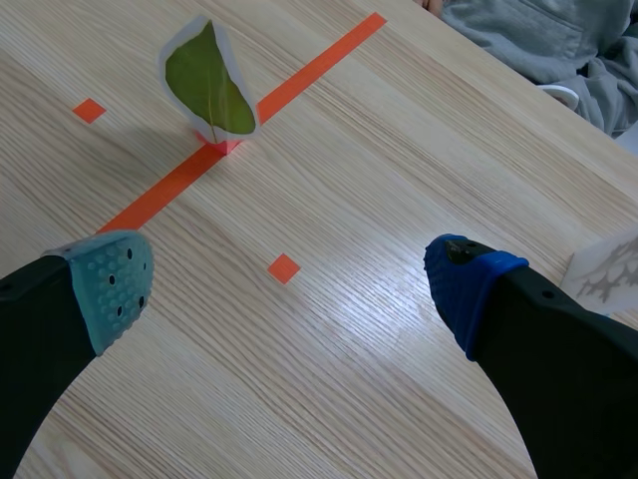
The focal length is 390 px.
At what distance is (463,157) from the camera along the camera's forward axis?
40.6 centimetres

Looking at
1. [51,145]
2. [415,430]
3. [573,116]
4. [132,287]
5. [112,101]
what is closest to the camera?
[132,287]

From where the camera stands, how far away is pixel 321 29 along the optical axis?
43.8 centimetres

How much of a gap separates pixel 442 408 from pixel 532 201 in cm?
23.6

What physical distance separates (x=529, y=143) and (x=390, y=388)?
12.58 inches

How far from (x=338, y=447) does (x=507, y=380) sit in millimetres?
215

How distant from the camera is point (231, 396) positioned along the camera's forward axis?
0.876ft

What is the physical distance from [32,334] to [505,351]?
0.10 m

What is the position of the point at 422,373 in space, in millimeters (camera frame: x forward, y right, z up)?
(303, 76, -106)

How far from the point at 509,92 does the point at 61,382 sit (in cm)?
51.6

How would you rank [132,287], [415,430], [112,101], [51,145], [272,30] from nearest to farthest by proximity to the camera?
[132,287] → [415,430] → [51,145] → [112,101] → [272,30]

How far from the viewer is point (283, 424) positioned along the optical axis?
0.27 metres

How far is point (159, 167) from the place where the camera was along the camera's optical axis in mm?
325

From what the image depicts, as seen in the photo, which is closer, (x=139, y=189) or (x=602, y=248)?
(x=139, y=189)

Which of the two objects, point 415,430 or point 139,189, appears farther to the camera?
point 139,189

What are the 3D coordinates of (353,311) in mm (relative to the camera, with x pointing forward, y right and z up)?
(311, 23, -59)

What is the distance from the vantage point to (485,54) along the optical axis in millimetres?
485

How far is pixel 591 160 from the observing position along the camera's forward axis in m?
0.45

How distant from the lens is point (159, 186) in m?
0.32

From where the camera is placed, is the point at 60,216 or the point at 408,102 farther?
the point at 408,102

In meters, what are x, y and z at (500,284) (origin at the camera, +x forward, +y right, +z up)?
(0.089, 0.041, -0.011)

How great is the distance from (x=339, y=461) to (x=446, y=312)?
204 mm

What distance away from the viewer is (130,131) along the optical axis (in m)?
0.33
